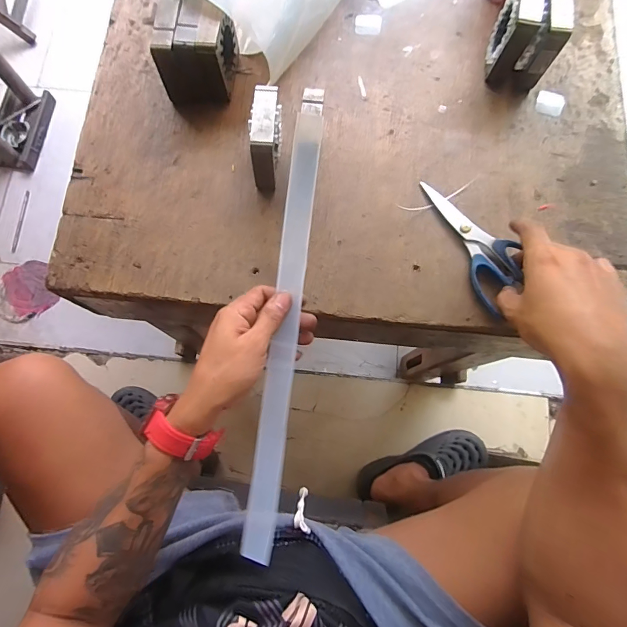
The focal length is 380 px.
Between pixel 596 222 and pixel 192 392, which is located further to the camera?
pixel 596 222

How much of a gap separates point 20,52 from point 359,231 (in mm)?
1519

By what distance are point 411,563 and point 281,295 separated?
332 mm

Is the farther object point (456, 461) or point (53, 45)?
point (53, 45)

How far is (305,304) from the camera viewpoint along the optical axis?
16.13 inches

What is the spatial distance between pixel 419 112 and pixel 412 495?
56.1cm

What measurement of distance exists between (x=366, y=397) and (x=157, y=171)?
2.074ft

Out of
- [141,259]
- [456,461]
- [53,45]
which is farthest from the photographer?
[53,45]

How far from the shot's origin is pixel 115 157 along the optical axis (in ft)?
1.469

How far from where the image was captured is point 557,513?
0.306 meters

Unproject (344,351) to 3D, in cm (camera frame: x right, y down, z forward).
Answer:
(8.2, 10.5, 106.2)

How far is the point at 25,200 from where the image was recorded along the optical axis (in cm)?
115.8

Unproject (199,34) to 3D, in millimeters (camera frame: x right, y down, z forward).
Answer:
(-120, -291, 402)

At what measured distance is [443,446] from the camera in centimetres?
78.7

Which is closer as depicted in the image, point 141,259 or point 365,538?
point 141,259

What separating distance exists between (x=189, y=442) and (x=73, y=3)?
5.759 feet

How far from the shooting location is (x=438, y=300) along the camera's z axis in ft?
1.374

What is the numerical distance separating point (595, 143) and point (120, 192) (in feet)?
1.826

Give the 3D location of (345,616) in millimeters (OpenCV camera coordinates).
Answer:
(31, 297, 372)

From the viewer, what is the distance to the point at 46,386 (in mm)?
378

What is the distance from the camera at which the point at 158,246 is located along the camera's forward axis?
1.386 feet

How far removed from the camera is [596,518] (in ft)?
0.943

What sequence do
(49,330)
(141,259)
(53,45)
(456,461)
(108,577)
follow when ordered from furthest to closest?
1. (53,45)
2. (49,330)
3. (456,461)
4. (141,259)
5. (108,577)
